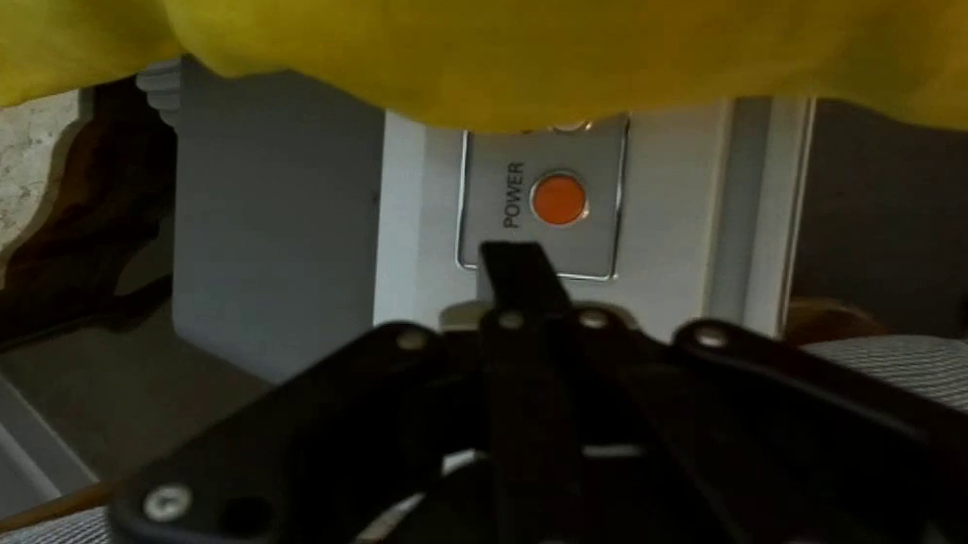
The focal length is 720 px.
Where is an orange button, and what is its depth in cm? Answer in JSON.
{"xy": [558, 200], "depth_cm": 21.5}
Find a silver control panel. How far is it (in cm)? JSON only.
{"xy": [597, 240], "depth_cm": 21.6}
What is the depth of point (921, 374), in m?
0.513
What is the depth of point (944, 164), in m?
0.879
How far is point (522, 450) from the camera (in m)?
0.087
